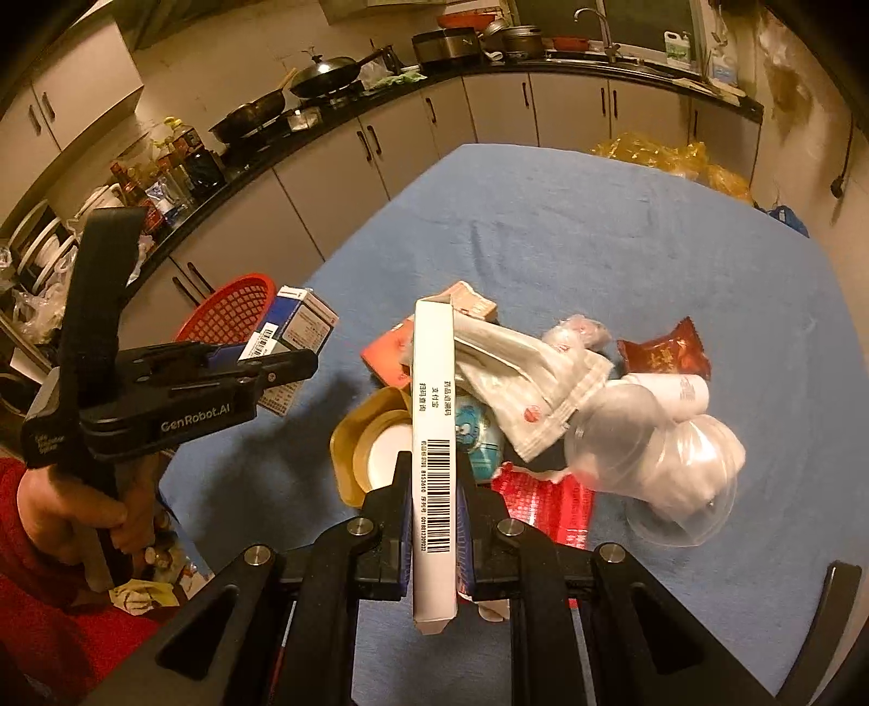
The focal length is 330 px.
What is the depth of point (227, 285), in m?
0.420
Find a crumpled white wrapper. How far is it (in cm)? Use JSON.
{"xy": [522, 380], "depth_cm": 17.3}
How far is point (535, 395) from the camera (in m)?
0.163
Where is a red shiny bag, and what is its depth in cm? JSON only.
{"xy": [549, 500], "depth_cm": 15.7}
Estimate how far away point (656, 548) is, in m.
0.144
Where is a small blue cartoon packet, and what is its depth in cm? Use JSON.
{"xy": [478, 435], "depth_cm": 19.4}
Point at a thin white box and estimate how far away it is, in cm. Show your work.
Location: (433, 435)
Endpoints: (412, 466), (455, 465)
Size in pixels = √((455 - 412)² + (466 - 465)²) = 43 px
Real size ≈ 1.4 cm
Depth = focal length × real size / size in pixels = 330 × 1.4 / 43 = 10.7 cm
